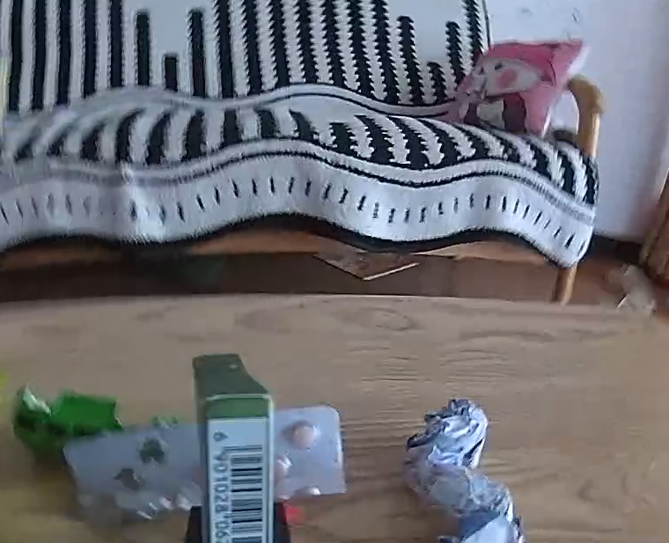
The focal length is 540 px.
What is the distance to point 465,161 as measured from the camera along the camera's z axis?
95.4 centimetres

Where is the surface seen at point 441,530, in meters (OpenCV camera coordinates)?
(0.047, 0.102, 0.200)

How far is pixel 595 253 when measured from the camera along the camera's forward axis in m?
2.016

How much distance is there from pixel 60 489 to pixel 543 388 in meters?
0.270

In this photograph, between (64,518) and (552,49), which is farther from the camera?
(552,49)

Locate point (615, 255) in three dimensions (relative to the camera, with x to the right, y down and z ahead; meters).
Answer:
(1.164, -0.124, 2.031)

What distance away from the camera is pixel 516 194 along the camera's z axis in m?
0.982

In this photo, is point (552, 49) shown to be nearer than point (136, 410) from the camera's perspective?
No

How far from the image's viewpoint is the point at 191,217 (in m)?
0.878

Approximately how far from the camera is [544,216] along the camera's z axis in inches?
39.73

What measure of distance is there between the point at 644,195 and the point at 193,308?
2.147 m

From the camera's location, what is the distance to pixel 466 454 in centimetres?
20.3

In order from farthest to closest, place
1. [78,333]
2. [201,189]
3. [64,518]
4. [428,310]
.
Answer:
[201,189] → [428,310] → [78,333] → [64,518]

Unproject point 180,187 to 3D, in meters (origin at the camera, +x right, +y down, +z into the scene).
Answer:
(-0.246, -0.145, 0.860)

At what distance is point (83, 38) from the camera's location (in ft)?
4.031

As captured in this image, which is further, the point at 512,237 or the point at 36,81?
the point at 36,81

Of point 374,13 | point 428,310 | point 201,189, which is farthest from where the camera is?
point 374,13

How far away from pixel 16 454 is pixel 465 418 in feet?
0.671

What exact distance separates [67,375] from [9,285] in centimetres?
76.9

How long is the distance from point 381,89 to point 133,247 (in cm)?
82.7

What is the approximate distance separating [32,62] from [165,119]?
0.598 m

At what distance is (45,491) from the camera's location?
0.191 m

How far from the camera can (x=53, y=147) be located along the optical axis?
0.836 meters
